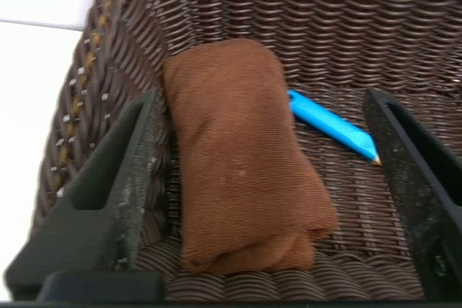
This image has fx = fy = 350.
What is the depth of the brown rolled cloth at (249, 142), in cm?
20.1
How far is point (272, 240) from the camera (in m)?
0.171
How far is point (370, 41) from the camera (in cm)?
24.4
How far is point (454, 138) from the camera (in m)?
0.262
